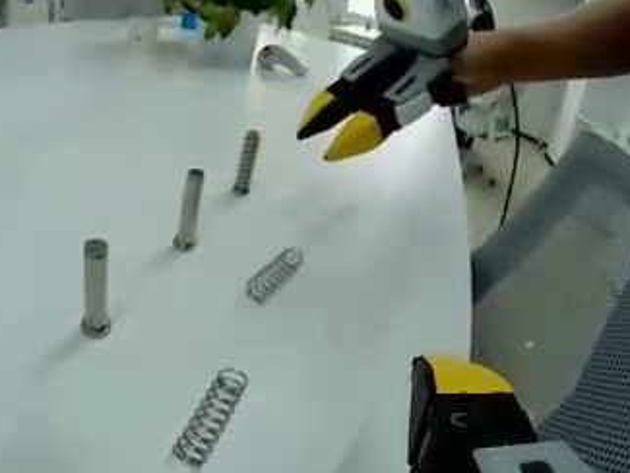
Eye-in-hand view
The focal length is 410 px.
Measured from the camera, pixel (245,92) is 65.6 cm away.
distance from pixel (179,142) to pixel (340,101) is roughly 19.2 cm
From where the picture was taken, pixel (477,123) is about 302.4 cm away.
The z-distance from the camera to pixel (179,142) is 42.0 cm.
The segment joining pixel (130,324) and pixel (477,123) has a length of 328.5 cm.
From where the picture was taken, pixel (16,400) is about 14.0 cm away.
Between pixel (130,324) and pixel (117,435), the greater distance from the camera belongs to pixel (130,324).
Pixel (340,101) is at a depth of 33.4 cm.
